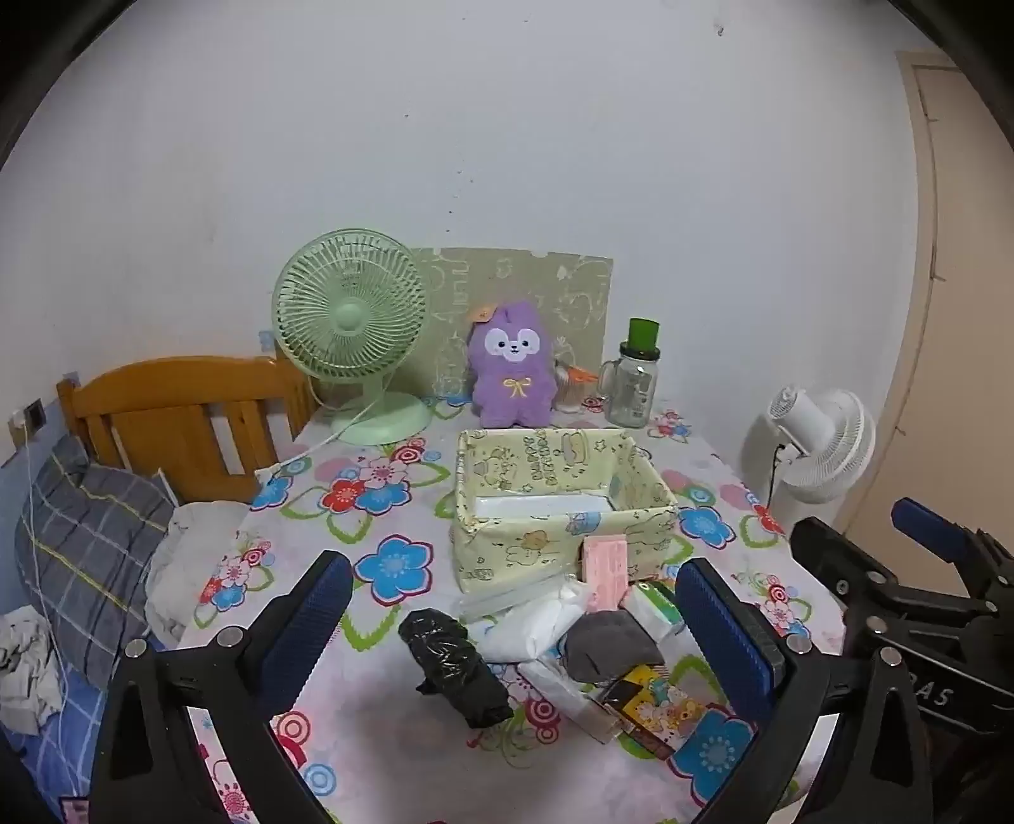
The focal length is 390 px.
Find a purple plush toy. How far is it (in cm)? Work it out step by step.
Pixel: (508, 347)
Edge pixels: (474, 370), (550, 362)
Size in pixels = √((550 − 474)² + (370 − 362)²) = 76 px
Actual size ≈ 12.7 cm
Depth = focal length × actual size / size in pixels = 390 × 12.7 / 76 = 65.2 cm
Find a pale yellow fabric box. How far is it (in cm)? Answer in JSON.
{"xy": [498, 461], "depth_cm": 44.3}
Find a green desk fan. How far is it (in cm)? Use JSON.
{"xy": [350, 296], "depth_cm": 43.0}
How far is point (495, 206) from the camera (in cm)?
58.6
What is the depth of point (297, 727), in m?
0.207
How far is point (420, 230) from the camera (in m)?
0.593
